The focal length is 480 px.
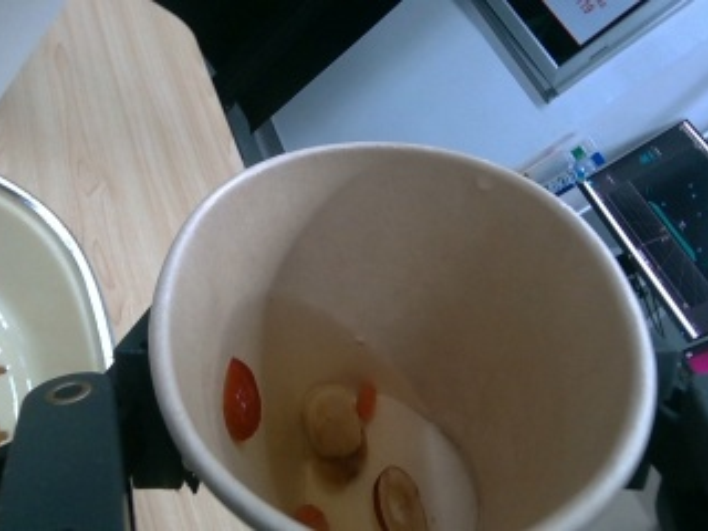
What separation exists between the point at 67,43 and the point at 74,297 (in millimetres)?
359

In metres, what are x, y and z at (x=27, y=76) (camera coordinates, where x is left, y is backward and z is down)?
(0.238, -0.337, -0.138)

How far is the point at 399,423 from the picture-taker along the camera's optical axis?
0.419 feet

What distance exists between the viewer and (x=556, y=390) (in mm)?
86

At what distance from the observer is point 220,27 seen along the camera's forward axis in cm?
150.8

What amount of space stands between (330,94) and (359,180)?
67.85 inches

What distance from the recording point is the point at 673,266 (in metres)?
1.54

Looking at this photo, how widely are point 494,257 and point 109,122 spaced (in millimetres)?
376

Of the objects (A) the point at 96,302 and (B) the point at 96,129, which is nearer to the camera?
(A) the point at 96,302

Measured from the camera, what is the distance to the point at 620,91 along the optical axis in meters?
1.26

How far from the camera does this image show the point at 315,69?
1559 millimetres

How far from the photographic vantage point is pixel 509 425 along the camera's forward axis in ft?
0.32

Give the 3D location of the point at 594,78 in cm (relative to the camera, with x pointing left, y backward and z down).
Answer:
(-63.0, -128.8, -49.2)

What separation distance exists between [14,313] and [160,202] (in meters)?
0.26

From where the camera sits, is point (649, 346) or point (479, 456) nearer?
point (649, 346)

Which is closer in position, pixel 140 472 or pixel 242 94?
pixel 140 472

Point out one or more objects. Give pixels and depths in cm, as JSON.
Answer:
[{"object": "held cup", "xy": [405, 332], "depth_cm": 12.6}, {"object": "laptop screen", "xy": [704, 255], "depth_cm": 150.4}]

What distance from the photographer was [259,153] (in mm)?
1781
